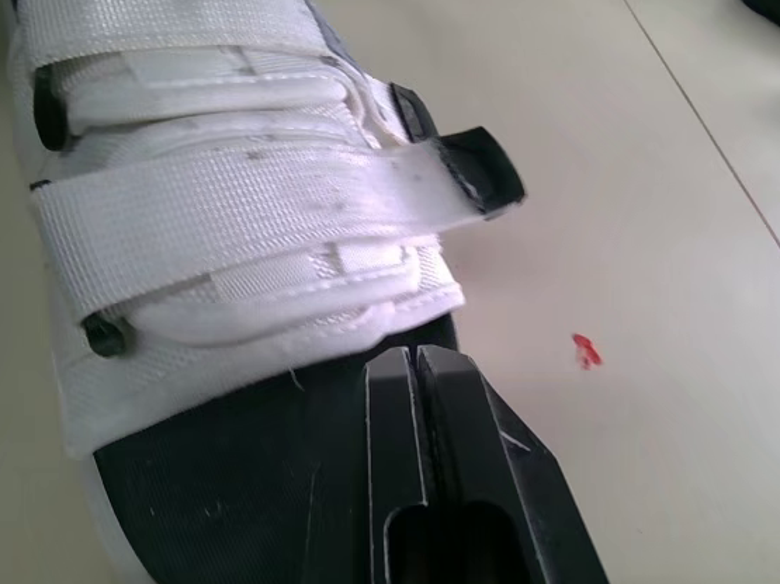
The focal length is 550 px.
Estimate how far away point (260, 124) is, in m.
0.119
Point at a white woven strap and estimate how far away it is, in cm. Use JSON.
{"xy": [142, 228], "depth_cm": 9.8}
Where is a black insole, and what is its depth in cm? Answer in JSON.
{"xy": [221, 490], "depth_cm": 10.2}
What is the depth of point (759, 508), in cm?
18.0
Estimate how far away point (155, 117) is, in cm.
11.3
